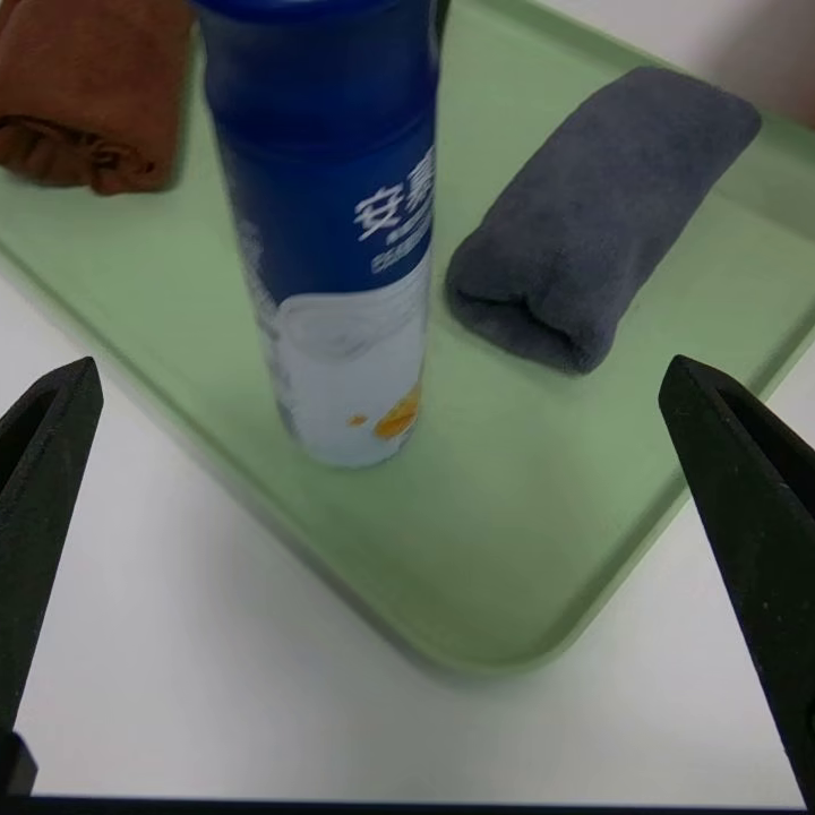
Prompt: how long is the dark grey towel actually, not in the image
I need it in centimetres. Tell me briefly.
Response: Roughly 11.9 centimetres.

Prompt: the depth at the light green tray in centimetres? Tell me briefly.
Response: Around 24.8 centimetres.

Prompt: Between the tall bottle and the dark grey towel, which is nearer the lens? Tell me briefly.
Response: Looks like the tall bottle.

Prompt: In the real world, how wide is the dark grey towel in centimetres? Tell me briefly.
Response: 5.7 centimetres wide.

